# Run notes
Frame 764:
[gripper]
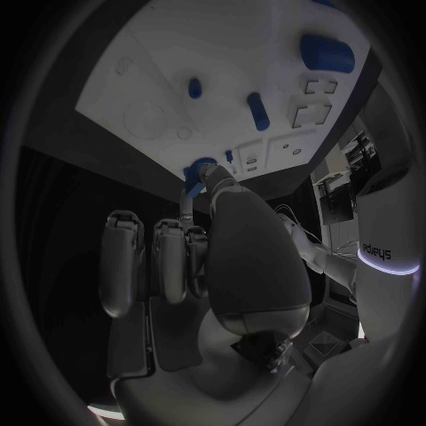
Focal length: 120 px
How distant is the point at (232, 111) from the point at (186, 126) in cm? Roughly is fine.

Approximately 7 cm.

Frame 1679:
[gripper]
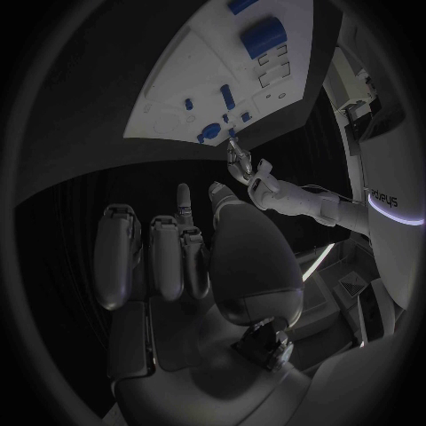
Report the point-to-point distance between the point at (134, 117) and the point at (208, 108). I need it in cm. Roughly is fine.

Roughly 16 cm.

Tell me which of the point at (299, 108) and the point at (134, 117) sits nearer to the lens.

The point at (134, 117) is in front.

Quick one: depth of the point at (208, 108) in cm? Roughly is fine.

That's 23 cm.

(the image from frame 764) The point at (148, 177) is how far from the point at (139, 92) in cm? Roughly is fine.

That's roughly 19 cm.

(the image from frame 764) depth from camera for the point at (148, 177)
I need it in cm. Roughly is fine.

Its depth is about 27 cm.

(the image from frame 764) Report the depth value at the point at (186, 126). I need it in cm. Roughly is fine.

Roughly 16 cm from the viewpoint.

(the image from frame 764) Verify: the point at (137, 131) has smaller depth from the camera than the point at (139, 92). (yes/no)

No.

